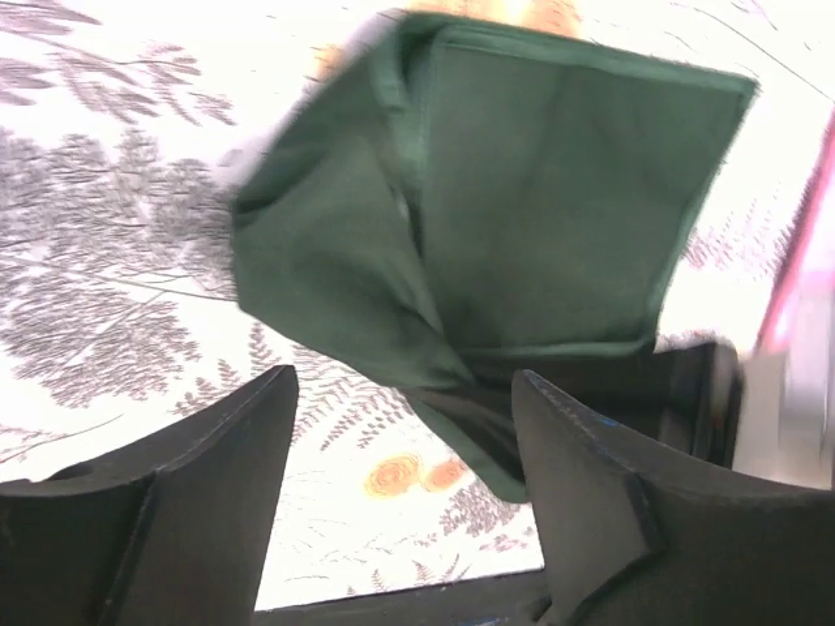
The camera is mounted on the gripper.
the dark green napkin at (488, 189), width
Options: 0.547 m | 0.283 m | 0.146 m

0.146 m

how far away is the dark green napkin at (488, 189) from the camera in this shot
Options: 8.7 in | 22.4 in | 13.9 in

8.7 in

